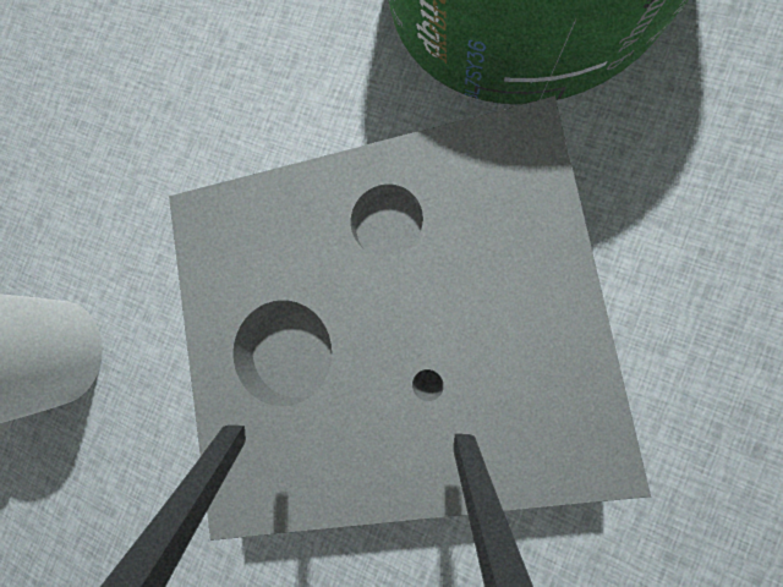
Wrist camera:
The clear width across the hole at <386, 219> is 3.5 cm.
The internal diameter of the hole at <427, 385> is 1.4 cm.
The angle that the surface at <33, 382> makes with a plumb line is 2°.
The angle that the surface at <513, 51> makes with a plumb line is 2°.
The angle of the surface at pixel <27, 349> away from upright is 2°.
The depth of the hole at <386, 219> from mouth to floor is 1.1 cm.
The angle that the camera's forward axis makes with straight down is 10°.
